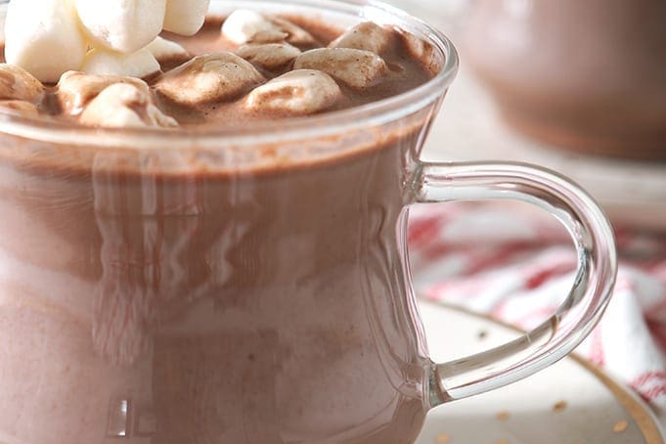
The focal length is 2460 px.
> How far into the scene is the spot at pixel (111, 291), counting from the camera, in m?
About 0.379 metres.
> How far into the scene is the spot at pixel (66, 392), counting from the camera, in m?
About 0.383 metres.
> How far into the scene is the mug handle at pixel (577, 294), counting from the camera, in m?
About 0.409 metres.
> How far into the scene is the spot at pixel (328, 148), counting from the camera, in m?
About 0.374 metres.
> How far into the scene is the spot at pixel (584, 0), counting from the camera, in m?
About 0.583 metres.
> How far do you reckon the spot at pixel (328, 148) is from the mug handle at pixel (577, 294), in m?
About 0.061 metres.
